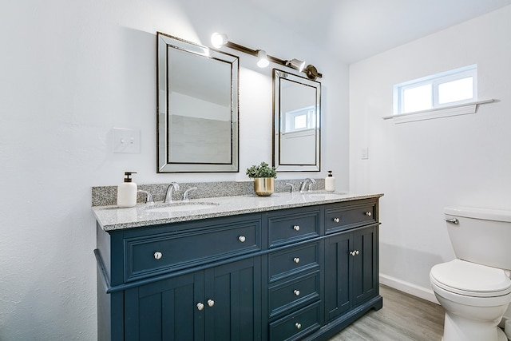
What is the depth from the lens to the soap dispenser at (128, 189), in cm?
125.2
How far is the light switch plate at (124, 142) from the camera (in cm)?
137.4
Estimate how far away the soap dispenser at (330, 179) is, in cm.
221.5
